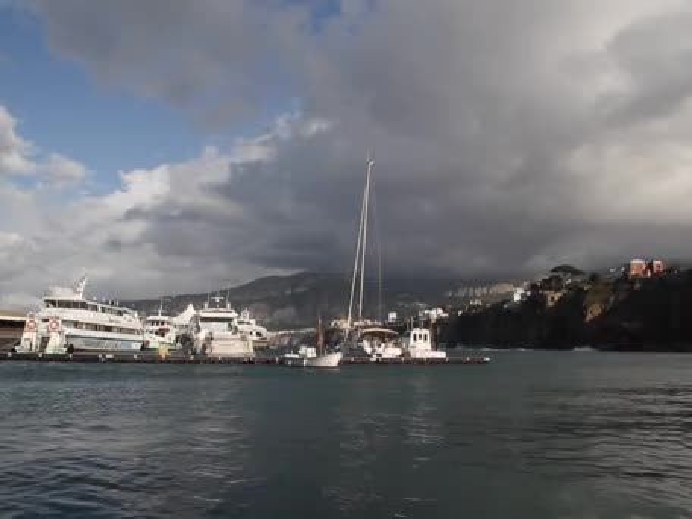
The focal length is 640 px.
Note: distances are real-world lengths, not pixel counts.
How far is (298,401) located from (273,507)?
28.4 m

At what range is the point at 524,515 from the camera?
16.4m

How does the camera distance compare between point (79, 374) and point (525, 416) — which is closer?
point (525, 416)

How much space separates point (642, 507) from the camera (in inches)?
674

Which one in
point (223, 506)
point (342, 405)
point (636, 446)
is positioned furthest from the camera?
point (342, 405)

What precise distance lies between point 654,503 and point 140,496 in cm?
1421

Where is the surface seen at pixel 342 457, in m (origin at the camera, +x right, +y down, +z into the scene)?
(-0.14, 7.32, 23.60)

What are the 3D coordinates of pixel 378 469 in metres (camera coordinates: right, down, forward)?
(1.10, 7.09, 21.54)

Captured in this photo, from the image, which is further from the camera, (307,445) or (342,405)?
(342,405)

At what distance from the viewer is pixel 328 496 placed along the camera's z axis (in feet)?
58.7

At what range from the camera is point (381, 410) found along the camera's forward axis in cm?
3945

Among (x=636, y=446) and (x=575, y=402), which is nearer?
(x=636, y=446)

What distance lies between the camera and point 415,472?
21081 millimetres

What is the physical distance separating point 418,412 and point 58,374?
47.2 metres

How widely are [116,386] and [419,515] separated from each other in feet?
149

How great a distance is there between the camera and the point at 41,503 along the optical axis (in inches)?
673

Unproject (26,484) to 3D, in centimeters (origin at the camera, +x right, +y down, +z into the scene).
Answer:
(-955, 675, 1903)

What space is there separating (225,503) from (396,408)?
24.3 metres

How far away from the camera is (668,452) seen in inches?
982

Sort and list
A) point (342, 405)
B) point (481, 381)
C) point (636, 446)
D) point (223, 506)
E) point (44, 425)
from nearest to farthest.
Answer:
point (223, 506), point (636, 446), point (44, 425), point (342, 405), point (481, 381)

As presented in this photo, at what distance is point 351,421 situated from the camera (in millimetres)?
34155

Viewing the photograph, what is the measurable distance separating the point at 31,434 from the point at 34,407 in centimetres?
1145

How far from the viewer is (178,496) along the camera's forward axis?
17.8 meters
